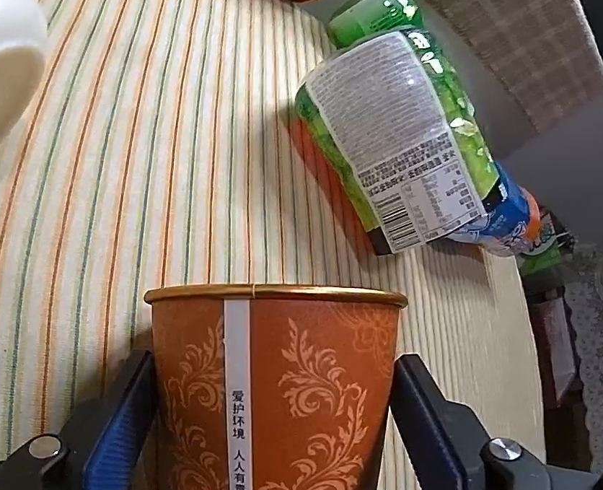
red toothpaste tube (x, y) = not in the image
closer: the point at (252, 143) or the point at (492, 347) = the point at (252, 143)
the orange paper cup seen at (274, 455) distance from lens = 87 millimeters
